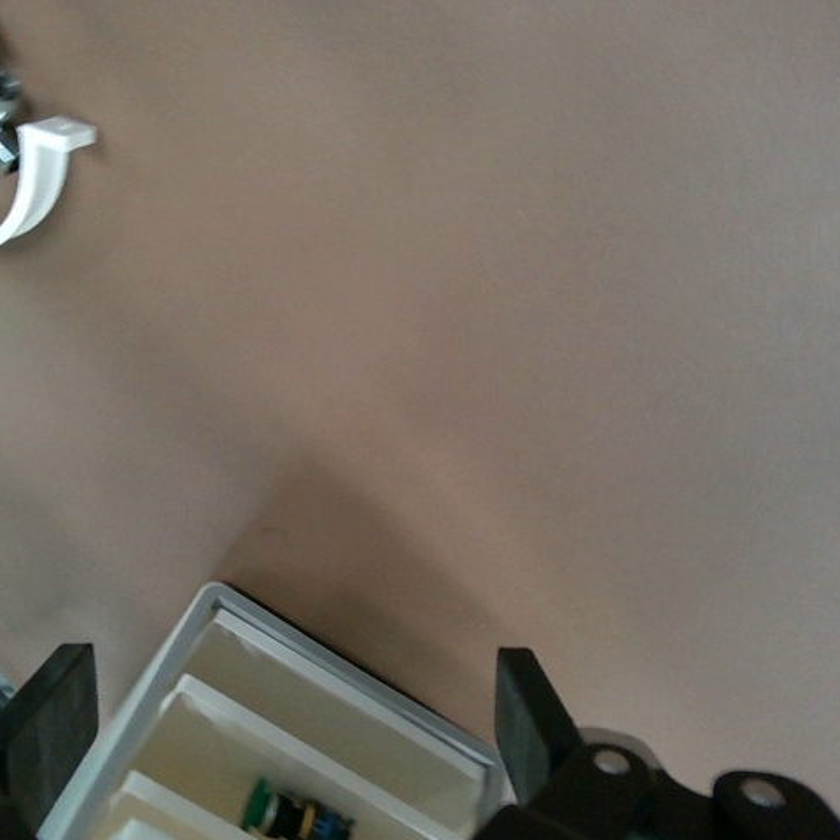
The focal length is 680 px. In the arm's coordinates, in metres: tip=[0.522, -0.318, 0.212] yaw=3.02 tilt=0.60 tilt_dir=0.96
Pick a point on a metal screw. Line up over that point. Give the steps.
Metal screw: at (758, 791)
Where the gripper would land: (450, 310)
Offset right in the picture ≈ 0.083 m
Offset up in the picture ≈ 0.047 m, after correcting for the viewing angle (in raw pixels, the point is below the landing spot)
Picture right, in the arm's axes = (cos(yaw), sin(yaw)) = (cos(3.02), sin(3.02)) = (-0.993, 0.121)
Picture up, in the arm's axes = (-sin(yaw), cos(yaw)) = (-0.121, -0.993)
Move = offset right × picture right + offset up × picture up = 0.083 × (-0.993, 0.121) + 0.047 × (-0.121, -0.993) = (-0.088, -0.037) m
Target = tip + move = (0.522, -0.318) + (-0.088, -0.037) = (0.434, -0.355) m
Distance to move = √((-0.088)² + (-0.037)²) = 0.095 m
Lined up before the move (within 0.02 m)? 0.095 ≥ 0.02, so no
